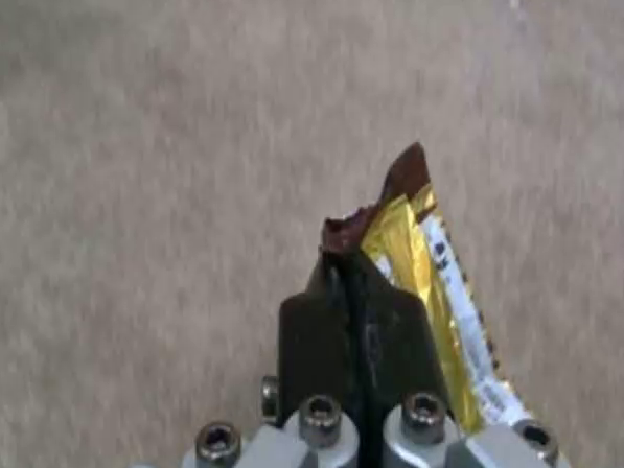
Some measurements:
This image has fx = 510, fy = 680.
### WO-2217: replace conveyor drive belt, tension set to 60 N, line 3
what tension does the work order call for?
60 N

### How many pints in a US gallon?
8 pints

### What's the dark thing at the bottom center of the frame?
the gripper's fingers

### Note to self: check how much farther the spot at 159,187 is from the camera than the gold foil wrapper at 433,295. In millimetres, please. Leave out the unit.
140

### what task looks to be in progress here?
picking up a piece of litter

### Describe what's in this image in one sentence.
A dark gripper with silver bolted parts is closed on a crumpled gold, white and brown wrapper above a beige, carpet-like surface.

